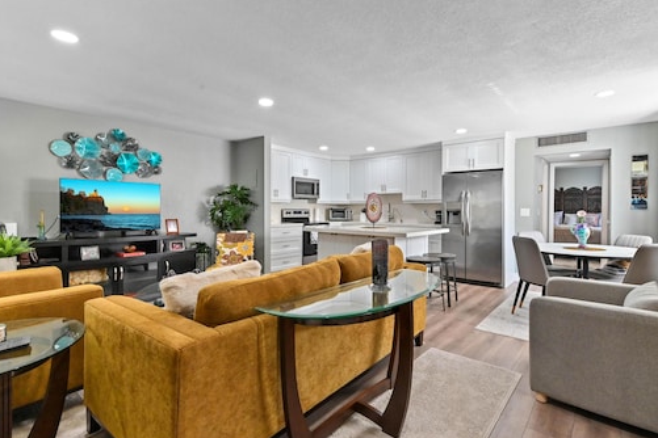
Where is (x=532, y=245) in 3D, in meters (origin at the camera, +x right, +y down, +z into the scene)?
(2.10, 0.27, 3.46)

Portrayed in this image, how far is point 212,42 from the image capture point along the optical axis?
7.42 ft

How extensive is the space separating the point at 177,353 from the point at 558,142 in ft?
19.2

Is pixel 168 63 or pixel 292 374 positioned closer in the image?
pixel 292 374

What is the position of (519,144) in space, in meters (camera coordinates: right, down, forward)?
(3.09, -1.22, 5.36)

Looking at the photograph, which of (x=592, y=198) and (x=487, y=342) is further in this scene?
(x=592, y=198)

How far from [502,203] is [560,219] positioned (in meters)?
2.28

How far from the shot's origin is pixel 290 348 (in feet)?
4.93

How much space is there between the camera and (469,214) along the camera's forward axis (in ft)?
17.2

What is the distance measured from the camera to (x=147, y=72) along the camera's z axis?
9.09 feet

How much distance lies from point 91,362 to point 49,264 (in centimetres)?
260

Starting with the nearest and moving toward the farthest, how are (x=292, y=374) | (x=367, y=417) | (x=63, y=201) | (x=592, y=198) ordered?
(x=292, y=374) → (x=367, y=417) → (x=63, y=201) → (x=592, y=198)

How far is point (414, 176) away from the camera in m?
6.42

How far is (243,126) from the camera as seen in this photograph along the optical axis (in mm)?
4628

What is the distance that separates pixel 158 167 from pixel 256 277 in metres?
3.84

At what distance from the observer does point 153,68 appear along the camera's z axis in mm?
2692

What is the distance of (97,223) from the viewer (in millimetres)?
4040

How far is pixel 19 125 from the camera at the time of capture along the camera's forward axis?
354 cm

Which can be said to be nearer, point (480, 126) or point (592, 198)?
point (480, 126)

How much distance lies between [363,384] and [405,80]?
2.53 meters

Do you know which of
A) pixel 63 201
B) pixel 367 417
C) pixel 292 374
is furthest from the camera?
pixel 63 201

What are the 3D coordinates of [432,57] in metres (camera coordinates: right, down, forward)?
(0.80, -1.25, 2.50)

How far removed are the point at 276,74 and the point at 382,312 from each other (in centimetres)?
222
